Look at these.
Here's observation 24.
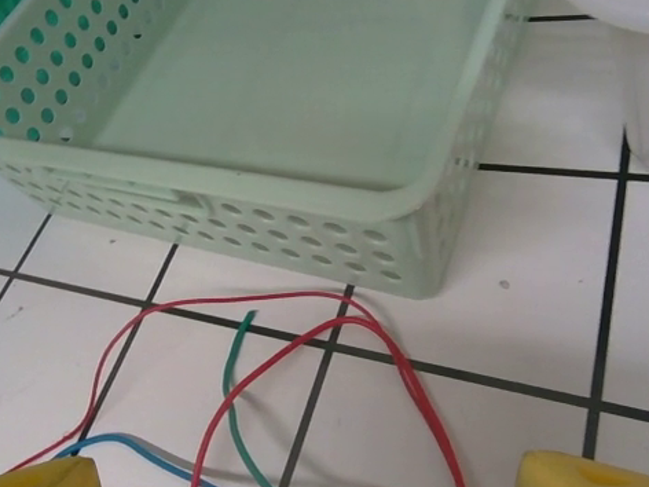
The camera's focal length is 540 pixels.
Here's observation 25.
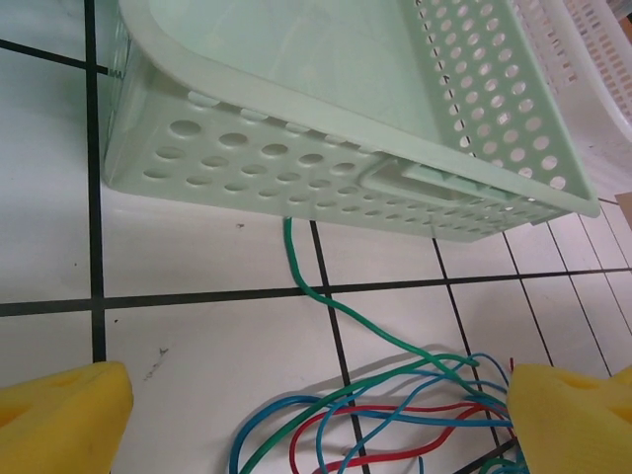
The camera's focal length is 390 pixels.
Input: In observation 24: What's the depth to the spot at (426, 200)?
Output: 6.0 in
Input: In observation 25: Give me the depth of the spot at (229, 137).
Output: 4.6 in
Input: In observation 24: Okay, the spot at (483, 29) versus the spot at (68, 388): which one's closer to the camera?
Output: the spot at (483, 29)
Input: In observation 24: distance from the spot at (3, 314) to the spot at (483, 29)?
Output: 10.8 in
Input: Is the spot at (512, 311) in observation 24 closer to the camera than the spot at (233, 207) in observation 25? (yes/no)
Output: no
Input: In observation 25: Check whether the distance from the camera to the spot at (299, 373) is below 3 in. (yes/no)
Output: no
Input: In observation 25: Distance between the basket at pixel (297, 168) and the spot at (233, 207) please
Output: 1.8 in
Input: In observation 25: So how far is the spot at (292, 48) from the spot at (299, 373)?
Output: 7.6 in
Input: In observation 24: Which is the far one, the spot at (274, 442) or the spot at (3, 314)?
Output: the spot at (3, 314)
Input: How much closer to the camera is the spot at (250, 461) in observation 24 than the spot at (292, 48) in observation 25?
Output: 1.4 in
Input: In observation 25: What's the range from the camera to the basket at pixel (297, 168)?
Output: 5.5 in
